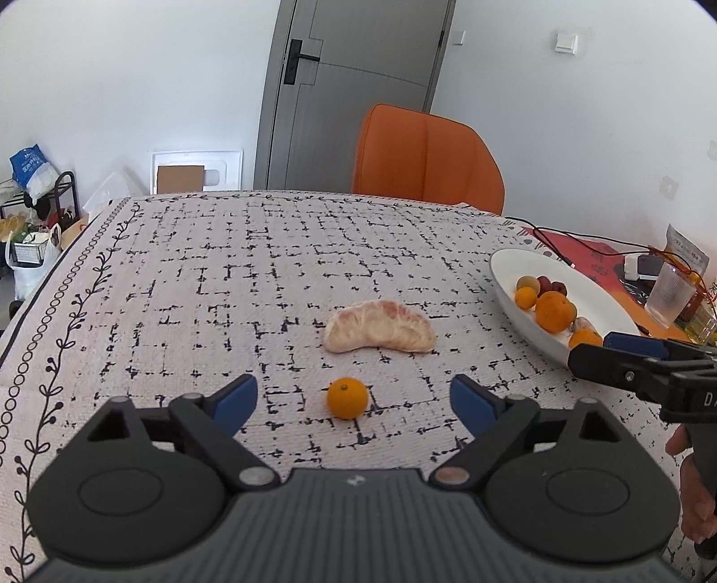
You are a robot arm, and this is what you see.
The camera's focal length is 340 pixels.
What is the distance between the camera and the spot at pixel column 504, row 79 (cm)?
roughly 106.7 cm

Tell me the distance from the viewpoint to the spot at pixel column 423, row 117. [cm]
roughly 79.9 cm

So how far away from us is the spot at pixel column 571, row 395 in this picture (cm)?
roughly 23.6 cm

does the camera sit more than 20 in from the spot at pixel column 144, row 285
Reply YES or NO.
NO

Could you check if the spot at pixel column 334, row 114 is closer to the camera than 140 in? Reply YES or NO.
YES

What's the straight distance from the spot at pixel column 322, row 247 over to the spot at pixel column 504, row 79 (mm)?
roughly 1305 mm

